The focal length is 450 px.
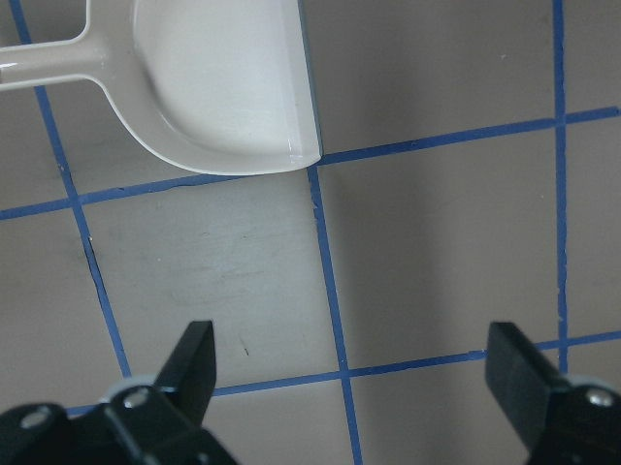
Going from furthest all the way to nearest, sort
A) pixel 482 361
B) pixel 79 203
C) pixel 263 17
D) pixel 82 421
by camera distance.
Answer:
pixel 482 361
pixel 79 203
pixel 263 17
pixel 82 421

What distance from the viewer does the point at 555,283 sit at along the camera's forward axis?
459 mm

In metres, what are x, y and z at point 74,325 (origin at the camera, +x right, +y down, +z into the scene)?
(-0.247, 0.097, 0.460)

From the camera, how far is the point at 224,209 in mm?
442

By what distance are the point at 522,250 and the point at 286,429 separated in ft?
1.018

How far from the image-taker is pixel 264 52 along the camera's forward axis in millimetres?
411

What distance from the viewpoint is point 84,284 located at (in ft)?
1.484

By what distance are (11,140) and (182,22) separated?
199 mm

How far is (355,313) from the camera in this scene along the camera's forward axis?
0.462 m

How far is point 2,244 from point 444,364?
465mm

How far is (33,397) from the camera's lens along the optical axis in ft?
1.549

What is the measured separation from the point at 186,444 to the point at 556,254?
0.459 meters

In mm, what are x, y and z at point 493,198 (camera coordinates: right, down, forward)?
(176, -33, 443)

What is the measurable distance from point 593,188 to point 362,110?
242 millimetres

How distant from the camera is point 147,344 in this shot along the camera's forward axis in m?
0.466

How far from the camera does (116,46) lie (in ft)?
1.287

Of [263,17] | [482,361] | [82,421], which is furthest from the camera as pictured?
[482,361]

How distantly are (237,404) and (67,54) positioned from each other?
0.365 m

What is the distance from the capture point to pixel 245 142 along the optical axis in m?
0.439

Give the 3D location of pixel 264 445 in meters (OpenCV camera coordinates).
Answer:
(-0.055, 0.232, 0.486)

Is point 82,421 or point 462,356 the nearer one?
point 82,421

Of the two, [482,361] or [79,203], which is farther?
[482,361]

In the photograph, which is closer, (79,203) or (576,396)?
(576,396)
